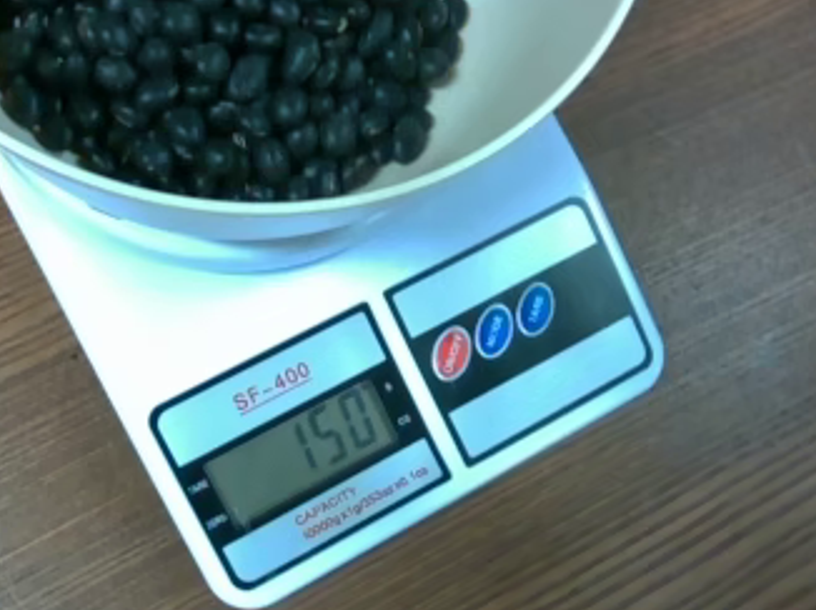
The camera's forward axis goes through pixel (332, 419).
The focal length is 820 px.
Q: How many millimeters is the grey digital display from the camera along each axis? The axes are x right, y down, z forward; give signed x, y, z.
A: (2, 4, 225)
